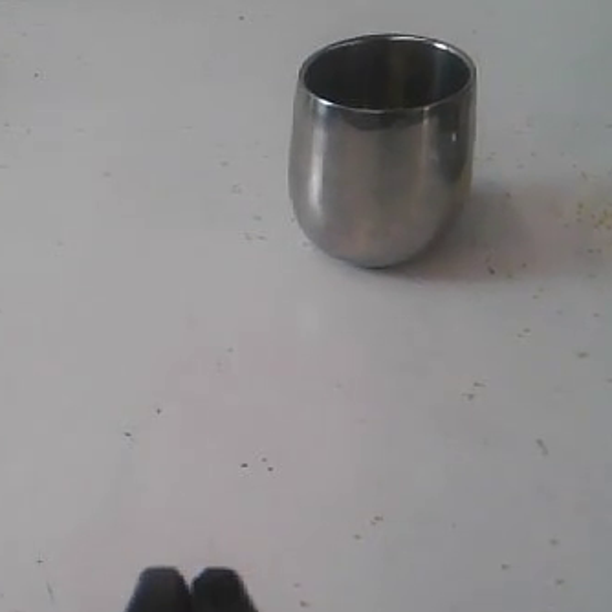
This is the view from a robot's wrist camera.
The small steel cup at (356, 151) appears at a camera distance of 33.6 cm.
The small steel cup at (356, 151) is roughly 6.9 cm across.
